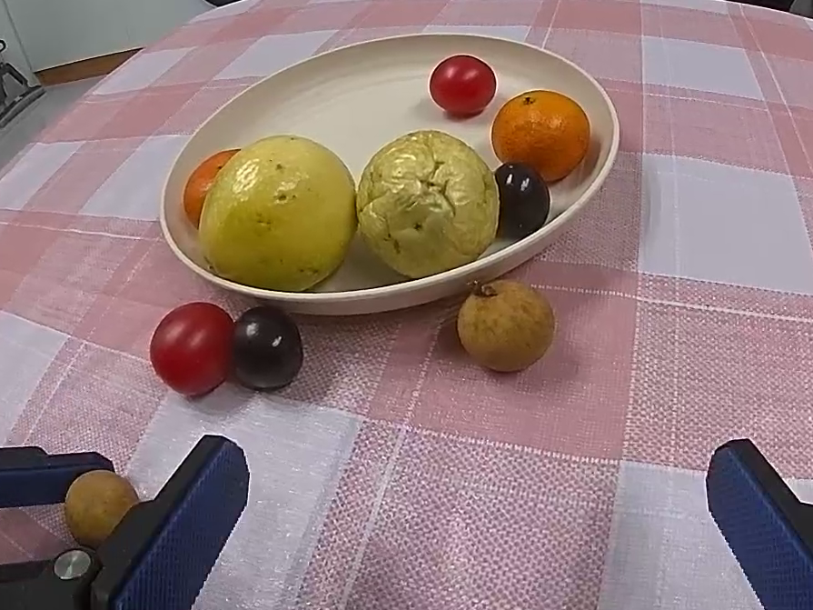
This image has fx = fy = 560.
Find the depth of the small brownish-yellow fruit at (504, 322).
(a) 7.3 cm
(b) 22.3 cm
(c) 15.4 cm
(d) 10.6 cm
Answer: (c)
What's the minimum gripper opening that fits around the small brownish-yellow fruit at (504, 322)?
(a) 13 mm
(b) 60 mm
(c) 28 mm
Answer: (c)
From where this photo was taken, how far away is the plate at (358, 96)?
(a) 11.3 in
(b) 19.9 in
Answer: (a)
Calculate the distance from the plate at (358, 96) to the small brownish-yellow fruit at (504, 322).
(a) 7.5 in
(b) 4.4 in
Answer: (a)
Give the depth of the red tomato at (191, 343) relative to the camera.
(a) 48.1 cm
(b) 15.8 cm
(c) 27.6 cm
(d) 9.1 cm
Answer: (b)
